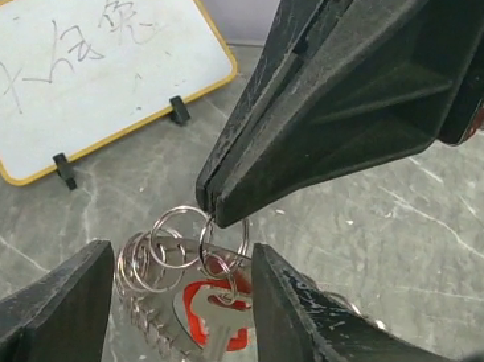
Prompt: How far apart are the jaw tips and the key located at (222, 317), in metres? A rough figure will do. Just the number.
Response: 0.03

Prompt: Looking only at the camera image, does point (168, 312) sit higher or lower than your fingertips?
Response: lower

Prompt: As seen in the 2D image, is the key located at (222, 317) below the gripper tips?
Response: yes

